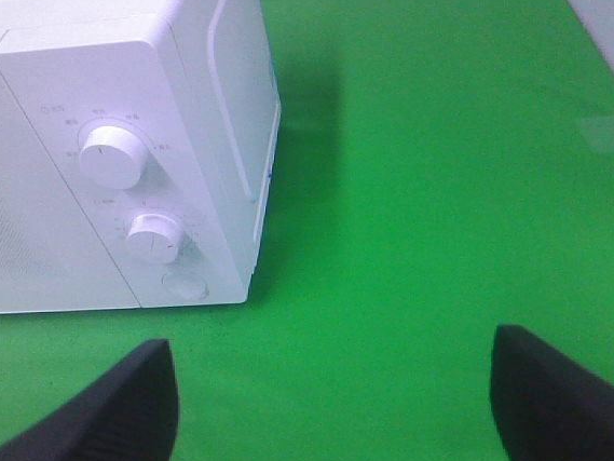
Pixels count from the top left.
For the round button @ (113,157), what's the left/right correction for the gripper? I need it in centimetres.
left by 12.0
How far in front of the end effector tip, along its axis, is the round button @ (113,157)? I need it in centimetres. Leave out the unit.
21.9
